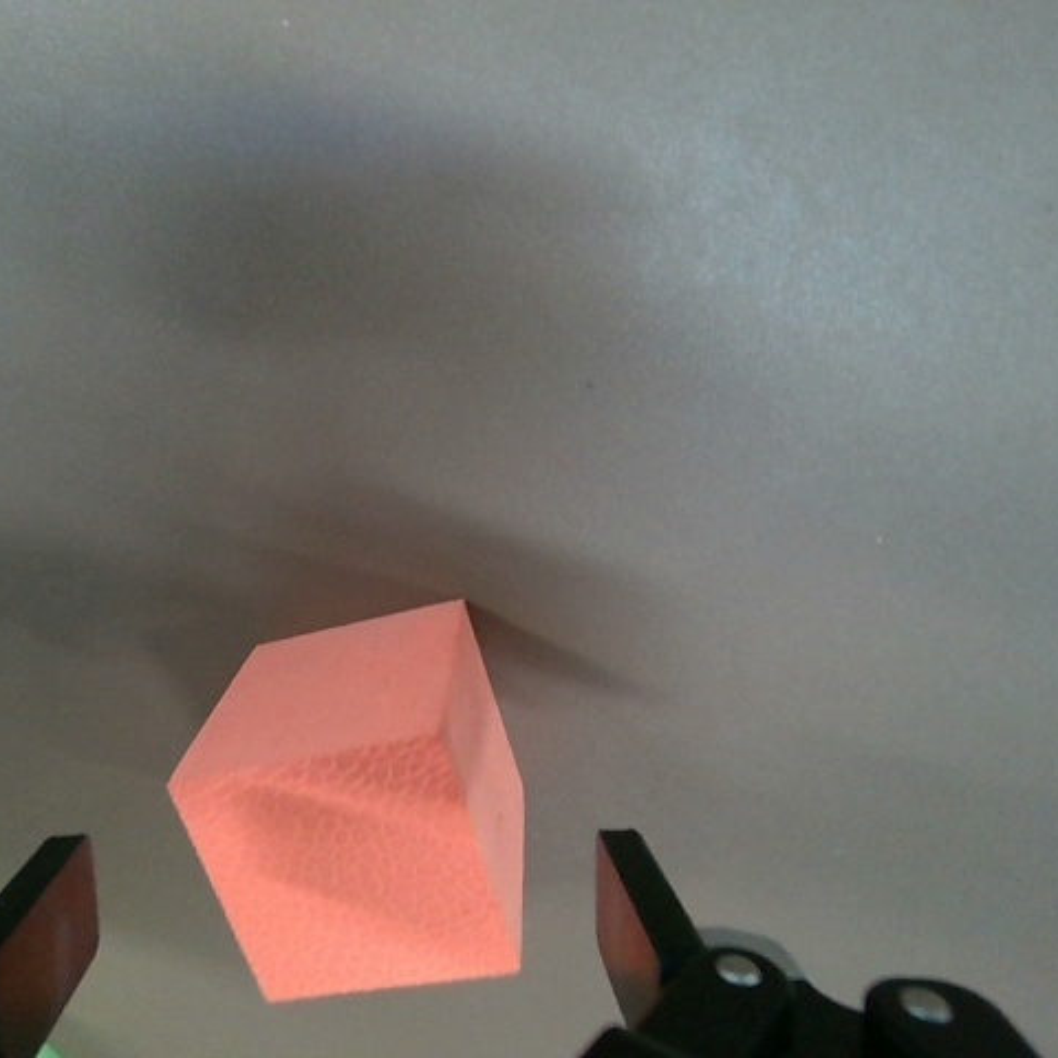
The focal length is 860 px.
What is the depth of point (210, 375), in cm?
20.4
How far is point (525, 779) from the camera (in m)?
0.229
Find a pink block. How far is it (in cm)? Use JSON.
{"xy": [347, 787], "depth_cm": 16.2}
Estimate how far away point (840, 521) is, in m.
0.193
